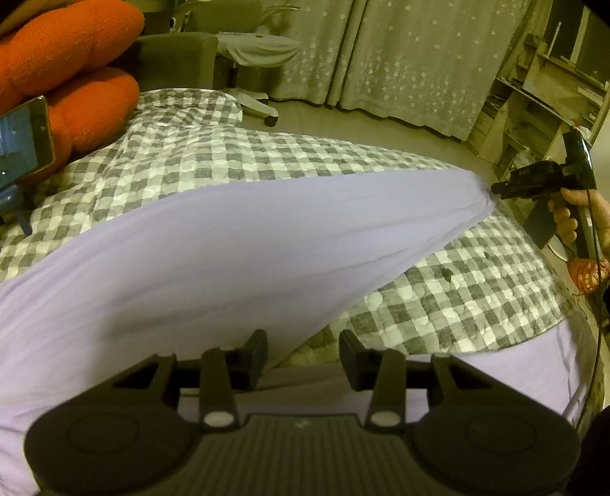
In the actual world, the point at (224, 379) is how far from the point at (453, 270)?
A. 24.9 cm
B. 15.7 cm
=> A.
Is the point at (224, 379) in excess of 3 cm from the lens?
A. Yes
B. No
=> A.
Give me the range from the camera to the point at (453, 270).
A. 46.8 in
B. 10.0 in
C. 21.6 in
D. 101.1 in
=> B.
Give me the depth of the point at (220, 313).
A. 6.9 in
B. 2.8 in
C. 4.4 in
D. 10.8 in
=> A.
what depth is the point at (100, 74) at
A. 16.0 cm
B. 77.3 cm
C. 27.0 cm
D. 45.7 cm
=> C.
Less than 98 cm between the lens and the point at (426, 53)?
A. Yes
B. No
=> B.
